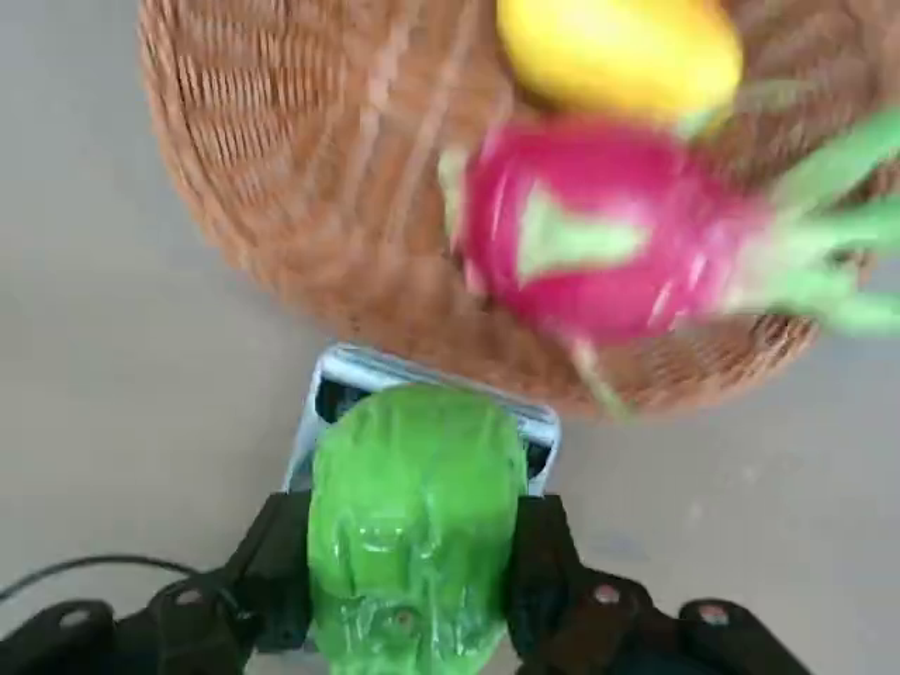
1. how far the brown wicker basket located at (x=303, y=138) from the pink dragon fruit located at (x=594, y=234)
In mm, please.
184
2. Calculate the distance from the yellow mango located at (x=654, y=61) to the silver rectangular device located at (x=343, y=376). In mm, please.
219
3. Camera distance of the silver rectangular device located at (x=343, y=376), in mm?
311
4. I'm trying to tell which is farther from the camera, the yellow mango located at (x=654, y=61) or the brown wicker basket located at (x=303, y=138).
brown wicker basket
